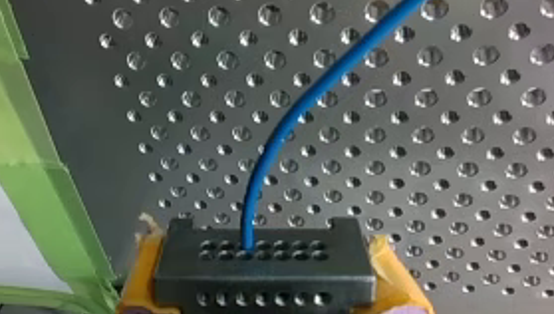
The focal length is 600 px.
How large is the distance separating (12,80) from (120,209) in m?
0.092

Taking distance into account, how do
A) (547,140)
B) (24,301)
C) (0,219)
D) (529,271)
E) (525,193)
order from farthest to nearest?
(24,301), (0,219), (529,271), (525,193), (547,140)

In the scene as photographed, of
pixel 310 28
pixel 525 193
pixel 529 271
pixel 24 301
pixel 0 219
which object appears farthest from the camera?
pixel 24 301

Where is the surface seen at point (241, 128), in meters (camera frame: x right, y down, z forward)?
(-0.017, -0.013, 0.275)

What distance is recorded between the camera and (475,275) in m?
0.323

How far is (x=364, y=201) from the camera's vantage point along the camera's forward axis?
0.971 ft

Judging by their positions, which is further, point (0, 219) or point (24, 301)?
point (24, 301)

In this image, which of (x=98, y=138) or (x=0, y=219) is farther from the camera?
(x=0, y=219)

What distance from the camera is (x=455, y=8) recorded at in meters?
0.220

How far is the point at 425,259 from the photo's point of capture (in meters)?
0.320

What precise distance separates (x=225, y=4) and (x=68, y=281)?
0.801 ft

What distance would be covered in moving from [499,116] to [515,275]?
0.107 meters

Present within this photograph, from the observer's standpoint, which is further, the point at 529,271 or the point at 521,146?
the point at 529,271

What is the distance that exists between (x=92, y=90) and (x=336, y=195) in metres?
0.128

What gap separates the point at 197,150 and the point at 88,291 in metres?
0.168

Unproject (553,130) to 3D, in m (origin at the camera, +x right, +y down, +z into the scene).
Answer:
(0.113, -0.011, 0.251)

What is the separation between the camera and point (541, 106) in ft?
0.800

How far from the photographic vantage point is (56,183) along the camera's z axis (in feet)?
1.049

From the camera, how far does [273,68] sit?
0.249 m

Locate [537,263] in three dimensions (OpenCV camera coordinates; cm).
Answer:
(13.2, 5.4, 31.0)

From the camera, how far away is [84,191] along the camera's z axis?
0.323 meters

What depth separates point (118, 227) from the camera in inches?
13.39
